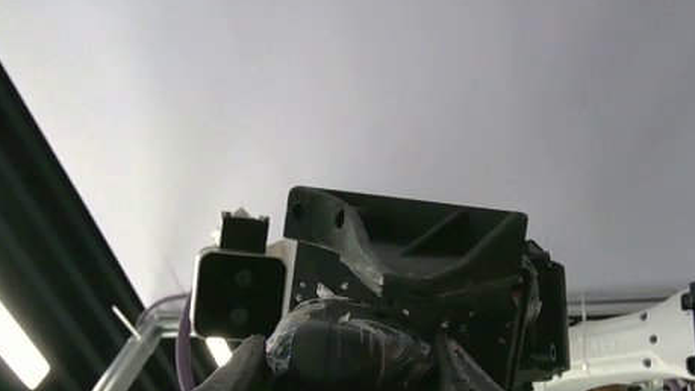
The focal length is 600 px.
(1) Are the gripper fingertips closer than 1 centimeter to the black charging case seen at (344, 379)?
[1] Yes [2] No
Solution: [2] No
